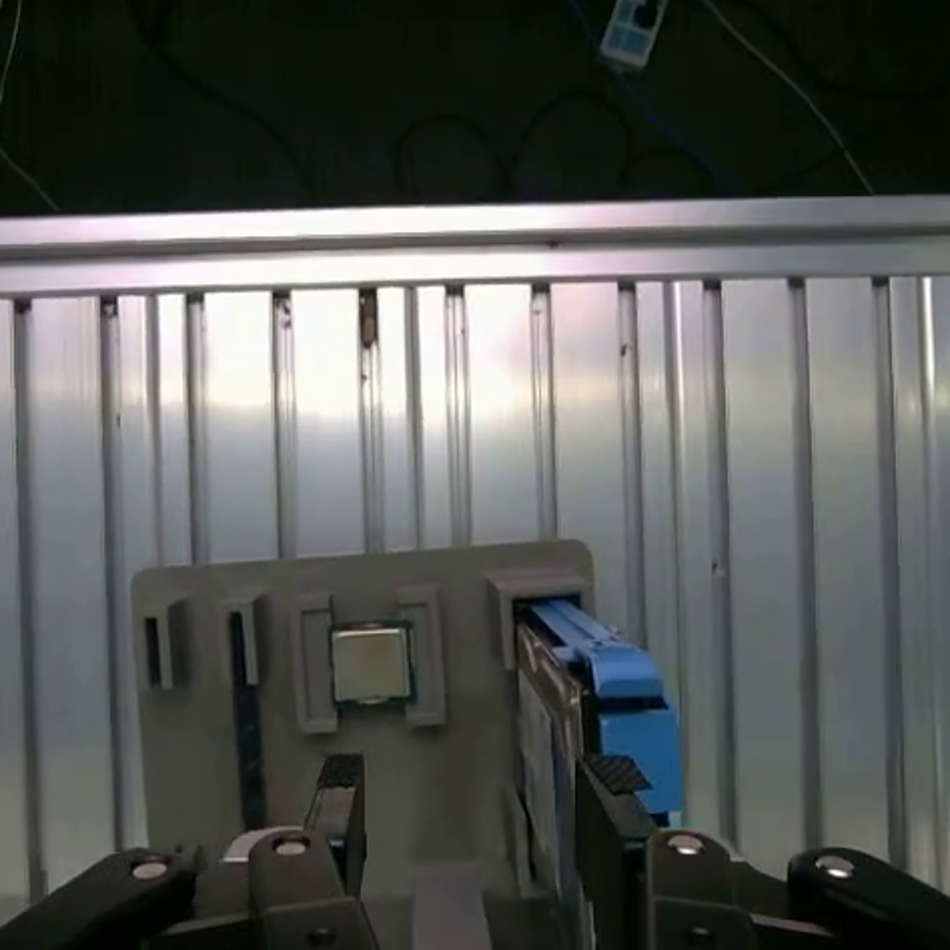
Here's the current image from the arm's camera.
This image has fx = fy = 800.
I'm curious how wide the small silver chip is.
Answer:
3.4 centimetres
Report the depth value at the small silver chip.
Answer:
34.3 centimetres
